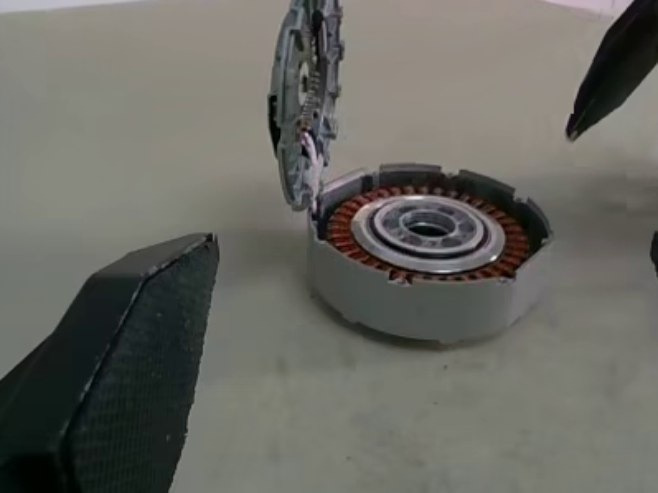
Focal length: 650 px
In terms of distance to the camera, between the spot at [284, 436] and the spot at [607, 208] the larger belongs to the spot at [607, 208].
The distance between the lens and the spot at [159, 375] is 3.1 inches.
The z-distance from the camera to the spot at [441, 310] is 8.2 inches.
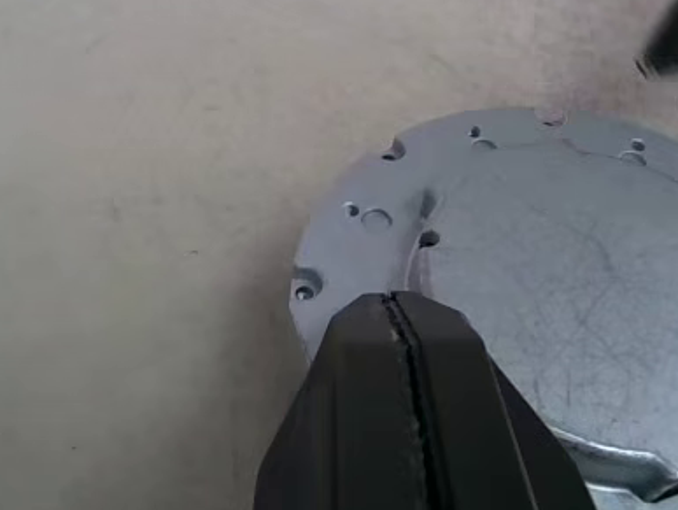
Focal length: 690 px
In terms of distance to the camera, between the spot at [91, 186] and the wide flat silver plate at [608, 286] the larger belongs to the spot at [91, 186].
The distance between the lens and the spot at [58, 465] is 5.0 inches.
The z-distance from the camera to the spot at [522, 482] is 2.4 inches.
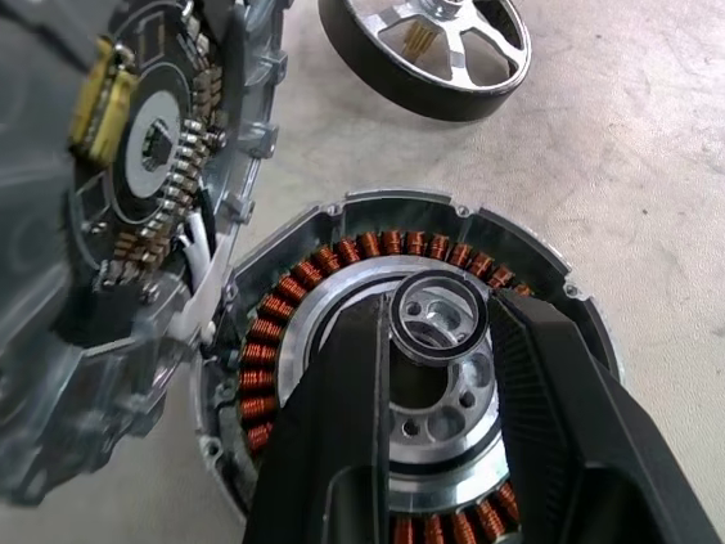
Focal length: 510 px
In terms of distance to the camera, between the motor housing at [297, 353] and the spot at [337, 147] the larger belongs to the spot at [337, 147].
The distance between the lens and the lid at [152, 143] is 3.1 inches.
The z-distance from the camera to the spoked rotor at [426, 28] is 7.8 inches.
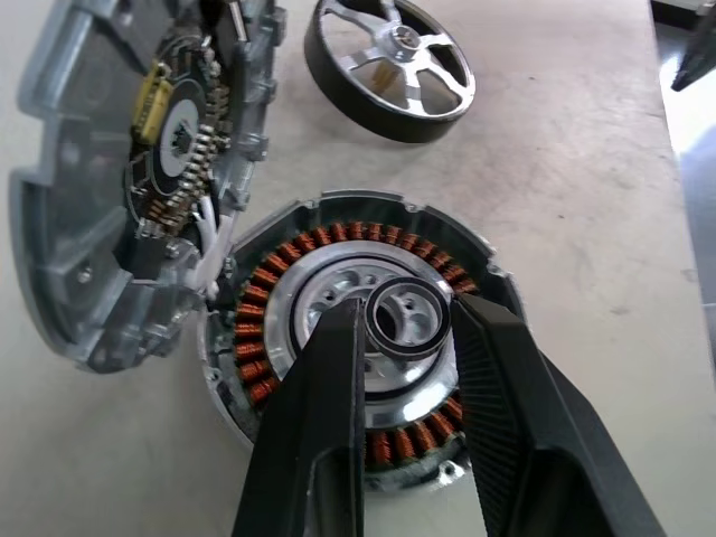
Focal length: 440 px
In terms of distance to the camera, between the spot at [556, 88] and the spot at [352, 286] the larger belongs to the spot at [556, 88].
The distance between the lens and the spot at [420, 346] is 4.5 inches.
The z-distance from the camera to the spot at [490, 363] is 2.8 inches.
